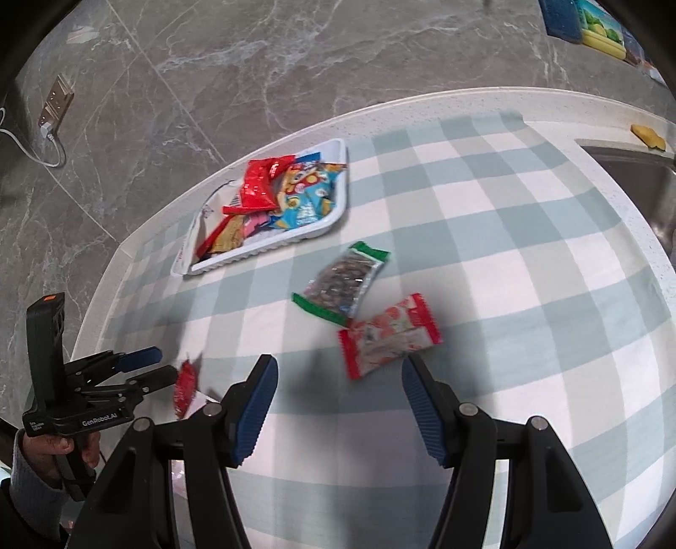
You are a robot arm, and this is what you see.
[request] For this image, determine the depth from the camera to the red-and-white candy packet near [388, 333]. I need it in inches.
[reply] about 6.8 inches
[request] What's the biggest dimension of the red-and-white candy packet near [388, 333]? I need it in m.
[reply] about 0.069 meters
